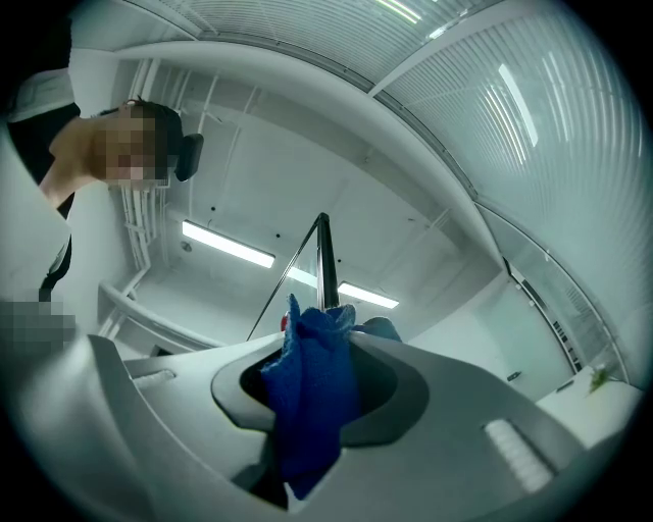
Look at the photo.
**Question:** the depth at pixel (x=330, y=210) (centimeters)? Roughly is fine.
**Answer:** Its depth is about 213 cm.

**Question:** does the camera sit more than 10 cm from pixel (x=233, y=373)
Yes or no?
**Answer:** no

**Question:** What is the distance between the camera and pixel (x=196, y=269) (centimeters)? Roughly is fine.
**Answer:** Depth: 270 cm.

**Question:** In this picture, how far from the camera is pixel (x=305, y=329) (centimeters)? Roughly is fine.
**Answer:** Its depth is about 9 cm.

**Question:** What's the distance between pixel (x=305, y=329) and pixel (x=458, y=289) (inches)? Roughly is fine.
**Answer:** About 136 in apart.

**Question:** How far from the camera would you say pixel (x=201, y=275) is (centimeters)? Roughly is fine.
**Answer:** The depth is 269 cm.

